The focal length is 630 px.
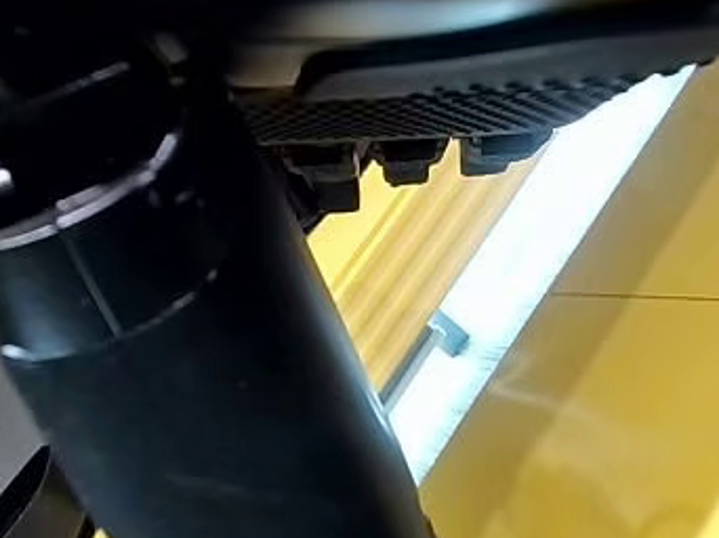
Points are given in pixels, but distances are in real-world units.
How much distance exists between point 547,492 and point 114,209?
0.632 meters

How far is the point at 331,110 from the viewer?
0.064m

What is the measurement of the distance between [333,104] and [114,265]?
26 millimetres

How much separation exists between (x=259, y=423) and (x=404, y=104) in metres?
0.034

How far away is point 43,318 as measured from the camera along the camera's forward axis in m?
0.053

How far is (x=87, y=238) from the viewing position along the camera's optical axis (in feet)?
0.166

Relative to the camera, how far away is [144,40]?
0.168 feet

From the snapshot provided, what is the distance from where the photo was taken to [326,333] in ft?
0.213

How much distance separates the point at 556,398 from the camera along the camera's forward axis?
68.8 cm

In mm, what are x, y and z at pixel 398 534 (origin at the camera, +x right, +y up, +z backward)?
(4, -29, -69)

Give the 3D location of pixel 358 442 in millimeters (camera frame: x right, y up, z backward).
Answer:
(0, -18, -66)

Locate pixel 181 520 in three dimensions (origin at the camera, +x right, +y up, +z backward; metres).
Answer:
(-0.017, -0.024, -0.060)

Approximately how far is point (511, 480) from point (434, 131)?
2.120 ft

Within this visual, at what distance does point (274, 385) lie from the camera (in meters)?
0.059

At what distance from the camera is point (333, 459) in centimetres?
6.3

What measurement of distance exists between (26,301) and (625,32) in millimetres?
53

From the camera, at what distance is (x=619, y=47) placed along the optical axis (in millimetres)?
54
